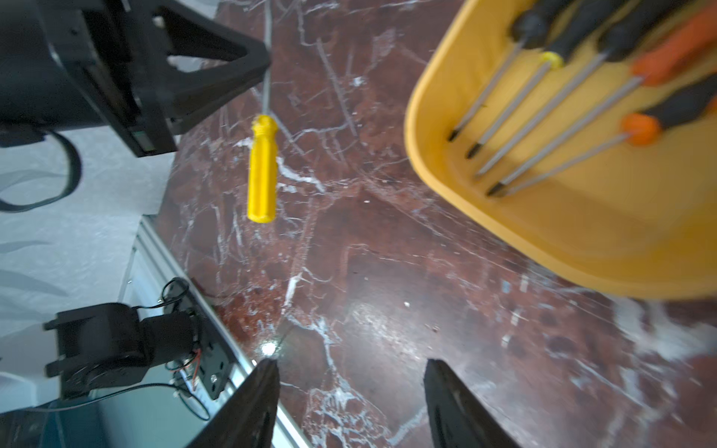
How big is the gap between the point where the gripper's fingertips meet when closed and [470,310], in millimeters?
138

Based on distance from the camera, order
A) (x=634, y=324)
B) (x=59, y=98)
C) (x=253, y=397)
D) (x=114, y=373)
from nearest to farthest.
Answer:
(x=253, y=397)
(x=59, y=98)
(x=634, y=324)
(x=114, y=373)

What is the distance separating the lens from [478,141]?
19.5 cm

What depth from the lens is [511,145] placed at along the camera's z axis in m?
0.183

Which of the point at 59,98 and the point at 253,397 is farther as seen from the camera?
the point at 59,98

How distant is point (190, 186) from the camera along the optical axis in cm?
45.3

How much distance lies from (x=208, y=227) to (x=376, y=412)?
34.6 cm

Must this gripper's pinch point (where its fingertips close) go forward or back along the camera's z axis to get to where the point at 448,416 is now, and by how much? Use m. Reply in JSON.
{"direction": "back", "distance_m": 0.021}

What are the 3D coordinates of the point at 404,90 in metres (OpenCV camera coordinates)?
(0.053, -0.120, 0.240)

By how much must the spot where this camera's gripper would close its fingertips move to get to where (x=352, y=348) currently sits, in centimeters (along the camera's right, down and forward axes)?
(0.2, 6.2, 15.4)

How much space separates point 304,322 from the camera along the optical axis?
285mm

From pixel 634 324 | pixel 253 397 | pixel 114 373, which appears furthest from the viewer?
pixel 114 373

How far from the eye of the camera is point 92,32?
11.5cm

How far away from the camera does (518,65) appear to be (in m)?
0.185

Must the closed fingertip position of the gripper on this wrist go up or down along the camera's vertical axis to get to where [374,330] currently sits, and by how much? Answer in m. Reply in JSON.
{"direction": "down", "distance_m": 0.041}

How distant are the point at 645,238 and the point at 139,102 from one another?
0.936 feet

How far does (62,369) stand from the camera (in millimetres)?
250

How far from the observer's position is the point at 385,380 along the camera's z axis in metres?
0.228

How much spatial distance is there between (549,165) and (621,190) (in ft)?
0.129

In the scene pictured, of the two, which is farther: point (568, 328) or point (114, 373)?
point (114, 373)

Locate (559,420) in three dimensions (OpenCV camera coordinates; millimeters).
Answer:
(137, 118, 163)

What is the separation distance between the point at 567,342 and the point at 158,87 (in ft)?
0.913

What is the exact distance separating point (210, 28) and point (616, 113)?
258 mm

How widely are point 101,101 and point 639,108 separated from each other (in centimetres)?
29.4

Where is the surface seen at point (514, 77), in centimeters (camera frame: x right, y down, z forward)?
(12.2, -10.2, 18.6)

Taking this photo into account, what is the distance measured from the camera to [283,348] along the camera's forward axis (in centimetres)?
29.8

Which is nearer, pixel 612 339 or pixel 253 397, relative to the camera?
pixel 253 397
